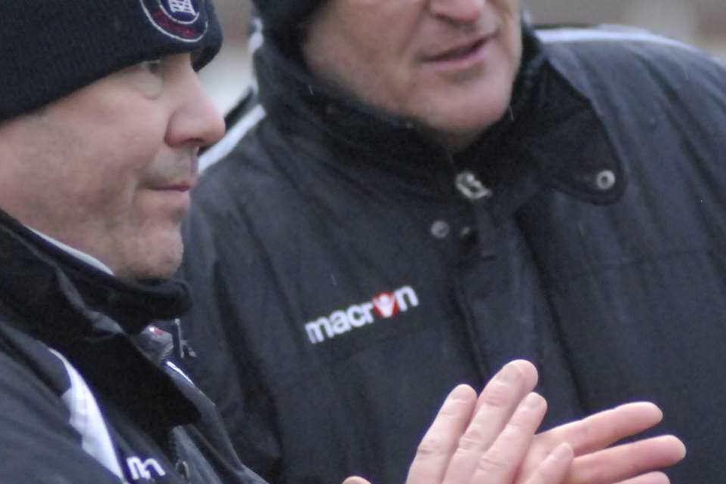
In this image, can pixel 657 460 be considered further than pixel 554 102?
No

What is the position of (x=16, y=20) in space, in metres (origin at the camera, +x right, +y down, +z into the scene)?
(-0.35, -0.23, 4.03)

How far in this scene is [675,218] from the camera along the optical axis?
5.77 meters

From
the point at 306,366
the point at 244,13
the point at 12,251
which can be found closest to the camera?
the point at 12,251

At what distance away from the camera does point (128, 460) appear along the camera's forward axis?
153 inches

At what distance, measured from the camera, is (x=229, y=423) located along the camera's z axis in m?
5.40

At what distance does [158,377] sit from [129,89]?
0.33m

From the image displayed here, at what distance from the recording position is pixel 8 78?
13.2 feet

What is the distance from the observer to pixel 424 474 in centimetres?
413

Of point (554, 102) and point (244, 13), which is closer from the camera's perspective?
point (554, 102)

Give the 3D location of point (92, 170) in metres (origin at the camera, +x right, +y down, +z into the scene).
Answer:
(-0.28, -0.07, 4.10)

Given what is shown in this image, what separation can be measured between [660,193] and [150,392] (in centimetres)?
191

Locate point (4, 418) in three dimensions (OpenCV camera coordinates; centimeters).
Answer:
(-33, 16, 364)

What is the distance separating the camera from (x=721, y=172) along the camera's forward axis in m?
5.86

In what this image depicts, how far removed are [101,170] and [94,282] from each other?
0.40ft

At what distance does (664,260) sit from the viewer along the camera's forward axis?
5.70 metres

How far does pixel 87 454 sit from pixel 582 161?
6.80 feet

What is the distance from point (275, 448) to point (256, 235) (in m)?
0.44

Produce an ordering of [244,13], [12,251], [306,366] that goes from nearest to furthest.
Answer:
[12,251]
[306,366]
[244,13]

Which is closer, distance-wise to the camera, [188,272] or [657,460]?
[657,460]

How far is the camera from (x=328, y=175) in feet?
19.3

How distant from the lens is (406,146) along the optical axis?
19.0ft

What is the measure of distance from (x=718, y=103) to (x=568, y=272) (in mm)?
497
